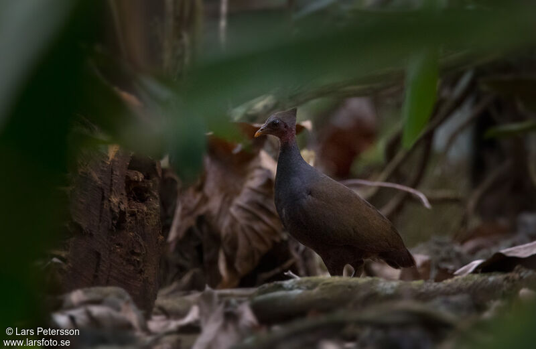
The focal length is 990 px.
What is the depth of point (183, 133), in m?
0.851
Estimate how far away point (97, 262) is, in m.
1.282
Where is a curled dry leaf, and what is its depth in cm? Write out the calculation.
Pixel: (231, 210)
Endpoints: (223, 287), (242, 124)
Apparent span = sqrt((242 - 223)**2 + (287 - 124)**2) = 164 px
Physical span ~ 32.6 cm
Distance = focal length * physical span / apparent span = 990 * 32.6 / 164 = 196.8 cm
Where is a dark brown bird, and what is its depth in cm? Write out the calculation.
Pixel: (329, 210)
Endpoints: (256, 132), (393, 267)
Apparent span = sqrt((393 - 256)**2 + (267 - 132)**2) = 192 px
Physical span ~ 32.0 cm
Distance = focal length * physical span / apparent span = 990 * 32.0 / 192 = 165.0 cm
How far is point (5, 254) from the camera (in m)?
0.791
